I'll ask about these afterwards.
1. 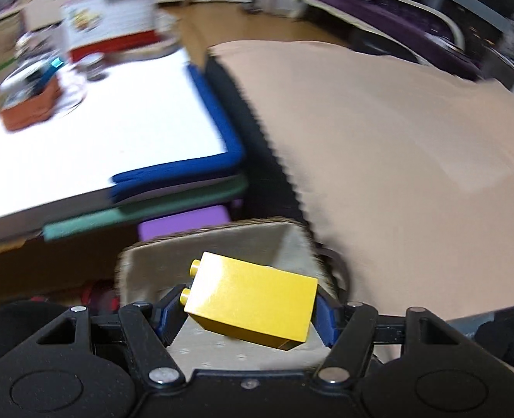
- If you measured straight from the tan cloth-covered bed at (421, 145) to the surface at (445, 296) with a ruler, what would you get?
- 264 mm.
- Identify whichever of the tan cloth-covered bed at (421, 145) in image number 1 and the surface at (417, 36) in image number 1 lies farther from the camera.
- The surface at (417, 36) in image number 1.
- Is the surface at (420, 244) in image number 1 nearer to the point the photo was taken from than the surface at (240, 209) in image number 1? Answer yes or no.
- Yes.
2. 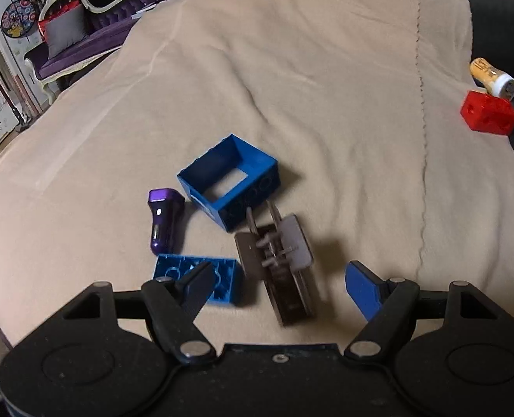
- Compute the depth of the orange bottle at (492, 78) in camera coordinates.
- 322 mm.
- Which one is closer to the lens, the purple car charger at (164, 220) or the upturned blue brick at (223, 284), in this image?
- The upturned blue brick.
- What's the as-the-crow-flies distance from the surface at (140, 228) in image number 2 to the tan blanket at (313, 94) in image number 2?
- 250 mm.
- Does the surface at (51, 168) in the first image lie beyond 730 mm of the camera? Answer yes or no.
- No.
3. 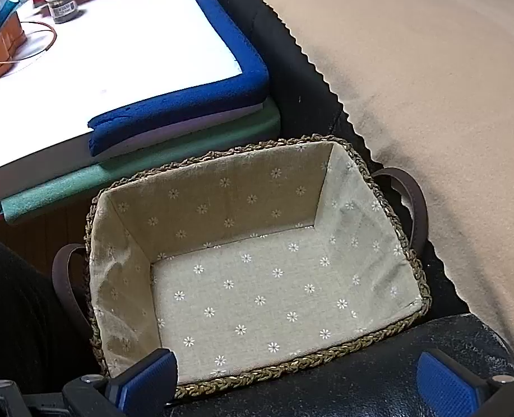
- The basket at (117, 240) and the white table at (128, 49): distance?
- 338 mm.
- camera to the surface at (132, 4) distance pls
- 668 mm.
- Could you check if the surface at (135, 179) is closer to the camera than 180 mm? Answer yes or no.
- No.
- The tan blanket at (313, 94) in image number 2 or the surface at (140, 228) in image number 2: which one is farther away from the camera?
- The tan blanket at (313, 94) in image number 2.
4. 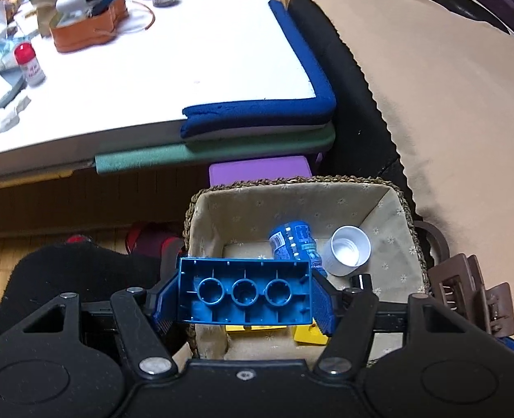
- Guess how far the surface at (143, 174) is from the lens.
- 496 mm.
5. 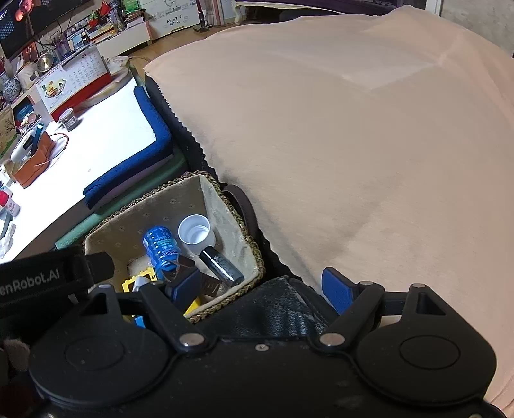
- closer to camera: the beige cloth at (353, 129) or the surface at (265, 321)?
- The surface at (265, 321).
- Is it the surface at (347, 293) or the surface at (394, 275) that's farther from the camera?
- The surface at (394, 275).
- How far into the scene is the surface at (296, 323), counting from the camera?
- 186 mm.
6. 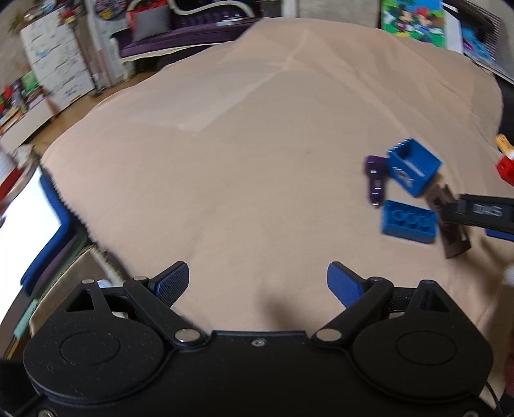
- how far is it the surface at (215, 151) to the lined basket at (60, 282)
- 358 mm.
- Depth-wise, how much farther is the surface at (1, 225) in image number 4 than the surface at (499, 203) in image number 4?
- 338 mm.
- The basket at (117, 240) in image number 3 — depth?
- 342 mm.
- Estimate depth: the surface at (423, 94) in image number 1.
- 601 mm.
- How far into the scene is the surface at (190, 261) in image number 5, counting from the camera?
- 319 mm.
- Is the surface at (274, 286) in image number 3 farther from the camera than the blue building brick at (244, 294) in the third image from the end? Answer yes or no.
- Yes.
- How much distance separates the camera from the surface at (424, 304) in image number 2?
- 78 mm.
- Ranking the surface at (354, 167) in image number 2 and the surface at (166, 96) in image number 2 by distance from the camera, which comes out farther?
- The surface at (166, 96) in image number 2.
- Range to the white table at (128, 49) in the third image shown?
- 553 mm.
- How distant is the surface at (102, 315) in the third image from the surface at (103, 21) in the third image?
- 558 mm.
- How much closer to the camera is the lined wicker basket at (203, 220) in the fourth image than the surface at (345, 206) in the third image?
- 63 mm.
